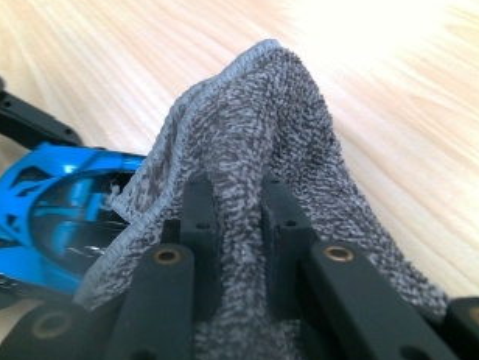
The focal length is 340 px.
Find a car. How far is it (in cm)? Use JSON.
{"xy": [47, 225], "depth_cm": 13.3}
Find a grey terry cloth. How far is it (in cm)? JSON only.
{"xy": [249, 123], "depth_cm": 8.7}
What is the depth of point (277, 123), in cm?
9.2
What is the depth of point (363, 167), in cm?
16.6
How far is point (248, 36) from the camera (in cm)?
21.5
